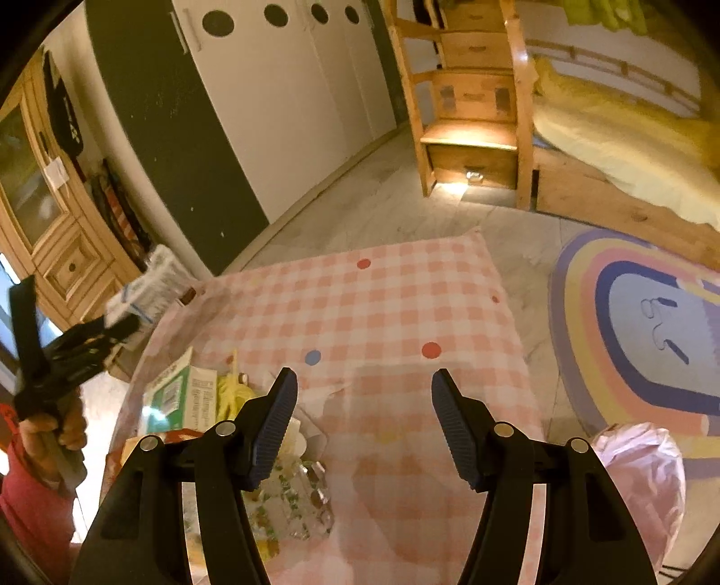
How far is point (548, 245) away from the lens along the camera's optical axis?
2.678ft

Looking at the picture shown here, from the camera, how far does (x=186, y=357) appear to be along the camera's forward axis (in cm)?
19.2

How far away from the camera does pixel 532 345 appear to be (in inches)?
24.16

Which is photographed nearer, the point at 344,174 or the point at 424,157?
the point at 424,157

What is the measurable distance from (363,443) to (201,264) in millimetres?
1122

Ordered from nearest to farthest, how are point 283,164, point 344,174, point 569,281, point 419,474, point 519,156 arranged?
1. point 419,474
2. point 569,281
3. point 519,156
4. point 283,164
5. point 344,174

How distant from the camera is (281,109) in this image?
1.058 meters

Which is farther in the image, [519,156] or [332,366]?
[519,156]

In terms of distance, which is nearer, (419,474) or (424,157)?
(419,474)

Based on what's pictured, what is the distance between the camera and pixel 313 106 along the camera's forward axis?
3.977 ft

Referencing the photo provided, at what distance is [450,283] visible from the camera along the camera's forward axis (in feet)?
0.824

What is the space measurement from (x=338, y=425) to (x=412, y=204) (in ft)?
3.791

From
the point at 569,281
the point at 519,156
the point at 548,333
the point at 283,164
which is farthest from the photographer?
the point at 283,164

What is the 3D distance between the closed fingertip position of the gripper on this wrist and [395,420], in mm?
70

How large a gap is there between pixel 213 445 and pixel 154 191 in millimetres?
1078

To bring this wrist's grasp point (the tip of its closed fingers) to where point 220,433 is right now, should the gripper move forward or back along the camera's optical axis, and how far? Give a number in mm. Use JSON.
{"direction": "back", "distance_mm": 61}

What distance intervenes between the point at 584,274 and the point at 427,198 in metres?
0.761

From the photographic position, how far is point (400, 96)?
1.884m

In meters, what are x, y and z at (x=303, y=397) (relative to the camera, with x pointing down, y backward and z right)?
(0.072, -0.209, -0.048)

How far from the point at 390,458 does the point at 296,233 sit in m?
1.225

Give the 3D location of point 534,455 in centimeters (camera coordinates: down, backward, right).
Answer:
(4.3, -6.1, 4.9)

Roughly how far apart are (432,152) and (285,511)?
1.349 meters

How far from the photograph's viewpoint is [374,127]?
1.729 metres

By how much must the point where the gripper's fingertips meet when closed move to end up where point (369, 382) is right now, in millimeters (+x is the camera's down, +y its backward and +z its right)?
(21, -76, 3)

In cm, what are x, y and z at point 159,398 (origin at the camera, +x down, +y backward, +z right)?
(7.4, -17.0, -16.5)

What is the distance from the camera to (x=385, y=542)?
12.4 centimetres

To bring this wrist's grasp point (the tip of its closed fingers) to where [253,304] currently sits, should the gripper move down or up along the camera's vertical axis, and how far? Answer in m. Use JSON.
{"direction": "up", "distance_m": 0.038}
